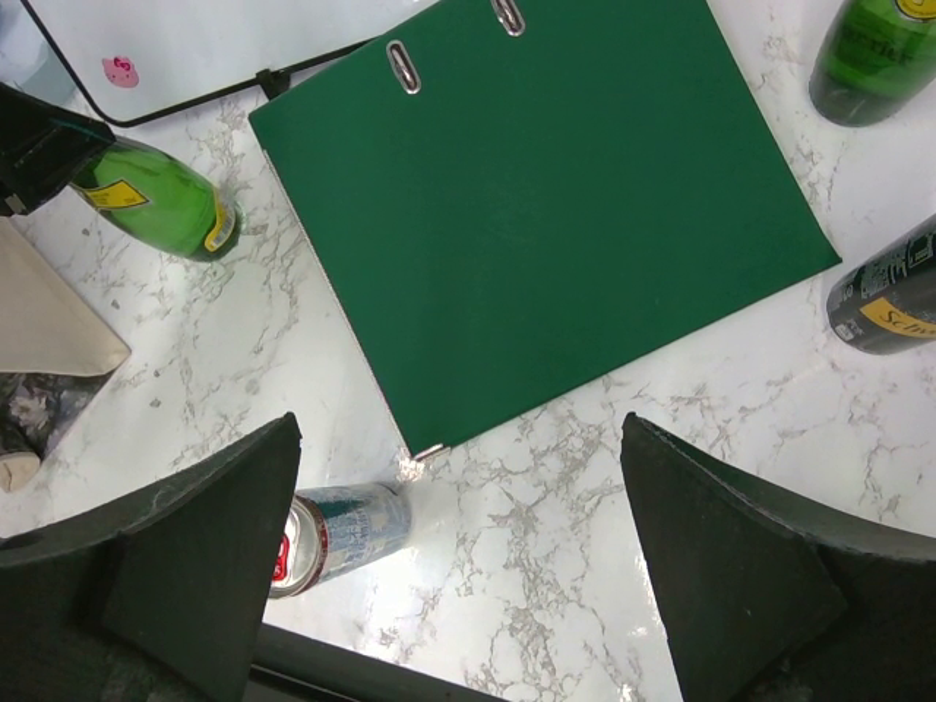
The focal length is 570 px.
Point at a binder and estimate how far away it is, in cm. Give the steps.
Position in the image: (537, 189)
Edges: (330, 281), (744, 81)
Size in pixels = √((744 - 330)² + (281 - 81)²) = 460 px
Real size ≈ 31.1 cm
Depth = focal length · real size / size in pixels = 570 · 31.1 / 460 = 38.5 cm
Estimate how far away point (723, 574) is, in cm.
9.1
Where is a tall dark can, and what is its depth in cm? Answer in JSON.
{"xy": [882, 306], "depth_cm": 29.6}
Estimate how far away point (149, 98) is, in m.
0.50
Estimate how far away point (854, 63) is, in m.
0.34
